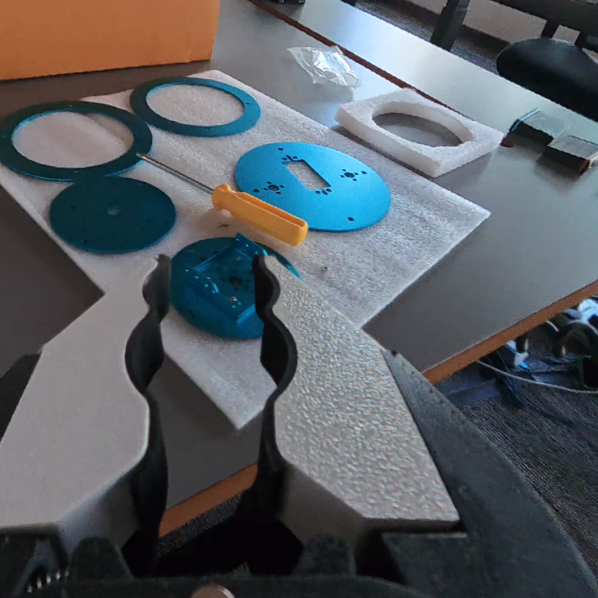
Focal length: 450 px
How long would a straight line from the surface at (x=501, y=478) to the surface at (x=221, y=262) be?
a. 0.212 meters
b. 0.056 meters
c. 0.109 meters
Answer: a
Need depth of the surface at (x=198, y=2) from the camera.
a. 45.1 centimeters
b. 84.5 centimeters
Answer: a
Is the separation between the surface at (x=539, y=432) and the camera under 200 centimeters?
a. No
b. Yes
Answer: b
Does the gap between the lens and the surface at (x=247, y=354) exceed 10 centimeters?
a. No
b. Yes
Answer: b
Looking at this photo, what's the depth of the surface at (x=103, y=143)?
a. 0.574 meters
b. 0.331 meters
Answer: b
